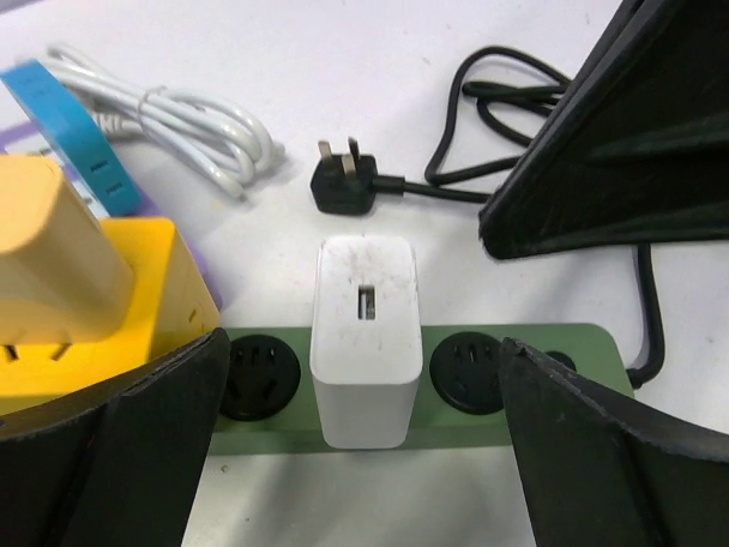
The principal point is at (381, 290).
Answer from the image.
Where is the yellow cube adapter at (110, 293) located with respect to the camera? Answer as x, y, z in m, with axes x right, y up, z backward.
-0.071, -0.001, -0.122

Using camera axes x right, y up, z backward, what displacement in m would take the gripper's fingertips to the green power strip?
0.028, -0.034, -0.031

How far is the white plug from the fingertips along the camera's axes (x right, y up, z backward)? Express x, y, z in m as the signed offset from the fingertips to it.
0.002, 0.000, 0.020

